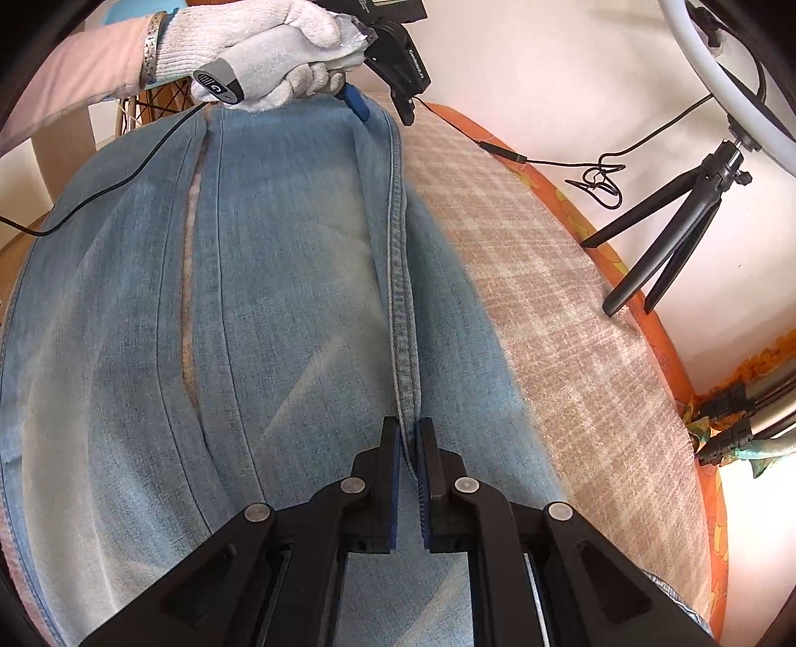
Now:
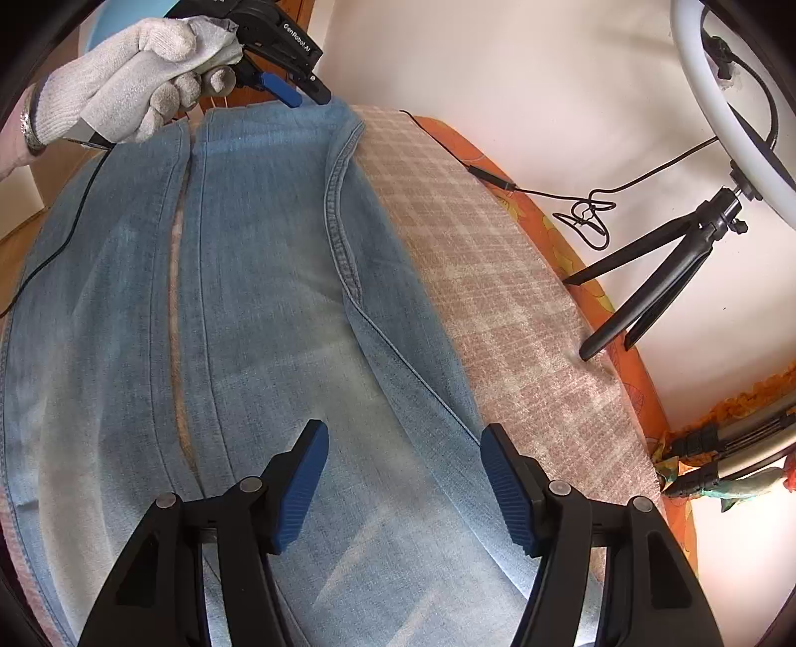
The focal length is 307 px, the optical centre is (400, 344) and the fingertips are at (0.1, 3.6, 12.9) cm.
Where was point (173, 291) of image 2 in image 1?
[189, 238]
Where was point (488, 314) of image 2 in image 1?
[510, 263]
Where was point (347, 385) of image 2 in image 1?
[368, 315]
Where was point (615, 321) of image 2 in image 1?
[634, 275]
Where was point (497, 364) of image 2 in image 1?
[523, 307]
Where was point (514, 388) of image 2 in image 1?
[542, 332]
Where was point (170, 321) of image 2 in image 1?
[184, 263]
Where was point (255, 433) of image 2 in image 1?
[267, 363]
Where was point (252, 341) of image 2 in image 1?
[269, 275]
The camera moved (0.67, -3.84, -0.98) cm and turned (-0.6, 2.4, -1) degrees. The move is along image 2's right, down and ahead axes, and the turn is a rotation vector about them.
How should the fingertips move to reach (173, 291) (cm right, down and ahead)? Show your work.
Match in image 1: (189, 238)
Lens distortion: too large to triangulate
Estimated depth ~ 15.6 cm
Right of the camera ~ -14.6 cm
Down from the camera ~ -3.4 cm
From the fingertips = (right, down, depth) - fingertips = (-14.6, -3.4, 15.6) - (0.1, 3.6, 12.9) = (-14.7, -7.0, 2.7) cm
Between the fingers? no
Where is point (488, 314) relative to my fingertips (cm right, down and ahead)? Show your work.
Match in image 1: (510, 263)
Lens distortion: too large to triangulate
Estimated depth ~ 22.0 cm
Right of the camera ~ 6.5 cm
Down from the camera ~ -2.2 cm
From the fingertips = (right, down, depth) - fingertips = (6.5, -2.2, 22.0) - (0.1, 3.6, 12.9) = (6.4, -5.8, 9.1) cm
Between the fingers? no
